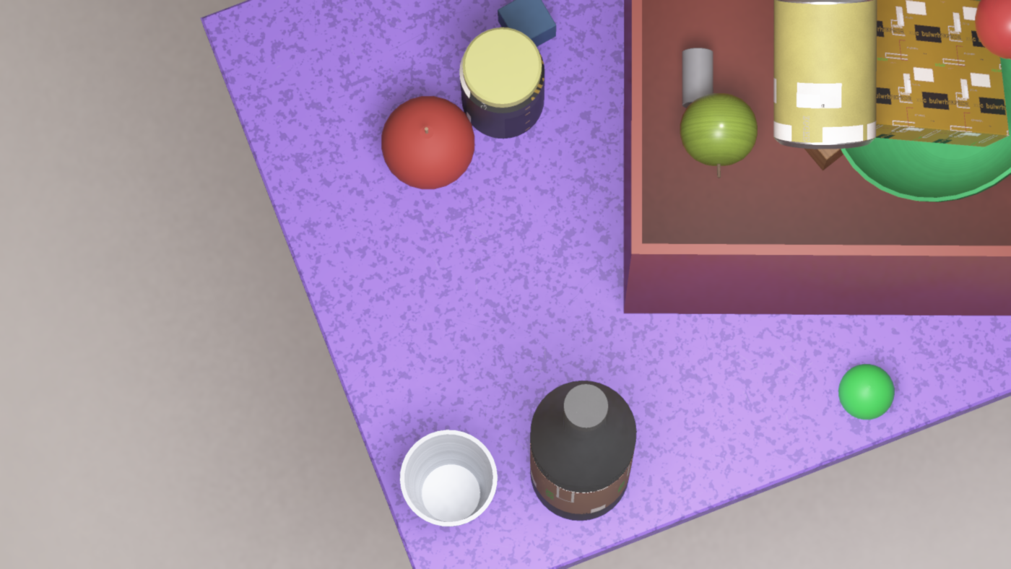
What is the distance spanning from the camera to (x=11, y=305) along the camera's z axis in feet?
11.168

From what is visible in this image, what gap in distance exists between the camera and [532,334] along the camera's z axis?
2723 millimetres

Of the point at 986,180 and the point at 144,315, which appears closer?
the point at 986,180

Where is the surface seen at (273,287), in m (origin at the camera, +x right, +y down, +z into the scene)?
(-0.223, 0.002, 3.406)

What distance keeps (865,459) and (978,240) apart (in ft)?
2.188

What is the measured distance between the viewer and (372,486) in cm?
336.6

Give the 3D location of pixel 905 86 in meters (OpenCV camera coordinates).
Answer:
(0.295, -0.146, 2.613)

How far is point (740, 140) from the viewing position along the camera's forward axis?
2693 millimetres

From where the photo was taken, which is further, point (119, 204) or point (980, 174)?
point (119, 204)

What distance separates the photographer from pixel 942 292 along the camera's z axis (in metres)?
2.635

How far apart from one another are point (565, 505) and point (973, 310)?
354 mm

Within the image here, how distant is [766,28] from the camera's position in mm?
2768

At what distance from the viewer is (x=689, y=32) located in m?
2.768

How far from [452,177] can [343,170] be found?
9.6cm

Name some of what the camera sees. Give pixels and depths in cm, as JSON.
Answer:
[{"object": "box", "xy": [936, 75], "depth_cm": 263.0}, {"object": "cylinder", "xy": [696, 74], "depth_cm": 273.6}]

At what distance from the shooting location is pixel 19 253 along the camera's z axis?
3.414 metres

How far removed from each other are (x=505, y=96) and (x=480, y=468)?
0.280 metres
